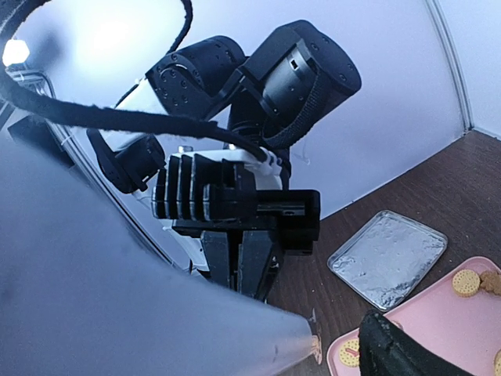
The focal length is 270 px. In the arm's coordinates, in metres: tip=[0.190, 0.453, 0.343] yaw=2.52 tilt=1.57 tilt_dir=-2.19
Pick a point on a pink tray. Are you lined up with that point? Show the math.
Pink tray: at (458, 328)
Going straight down, the gripper lands at: (258, 328)
Gap right in the picture ≈ 0.151 m
Gap up in the picture ≈ 0.096 m
Picture right, in the arm's axes = (cos(yaw), sin(yaw)) = (cos(2.52), sin(2.52)) = (-0.813, 0.582)
Picture up, in the arm's axes = (-sin(yaw), cos(yaw)) = (-0.582, -0.813)
Move = gap right × picture right + gap up × picture up = 0.151 × (-0.813, 0.582) + 0.096 × (-0.582, -0.813) = (-0.179, 0.010) m
Goal = tip + move = (0.190, 0.453) + (-0.179, 0.010) = (0.011, 0.463) m
Length of the move = √((-0.179)² + 0.010²) = 0.179 m
Lined up (within 0.02 m)? 0.179 ≥ 0.02, so no
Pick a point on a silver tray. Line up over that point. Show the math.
Silver tray: at (392, 252)
Going straight down, the gripper lands at: (258, 328)
Gap right in the picture ≈ 0.125 m
Gap up in the picture ≈ 0.298 m
Picture right, in the arm's axes = (cos(yaw), sin(yaw)) = (cos(2.52), sin(2.52)) = (-0.813, 0.582)
Picture up, in the arm's axes = (-sin(yaw), cos(yaw)) = (-0.582, -0.813)
Move = gap right × picture right + gap up × picture up = 0.125 × (-0.813, 0.582) + 0.298 × (-0.582, -0.813) = (-0.275, -0.170) m
Goal = tip + move = (0.190, 0.453) + (-0.275, -0.170) = (-0.085, 0.283) m
Length of the move = √((-0.275)² + (-0.170)²) = 0.323 m
Lined up before the move (within 0.02 m)? 0.323 ≥ 0.02, so no
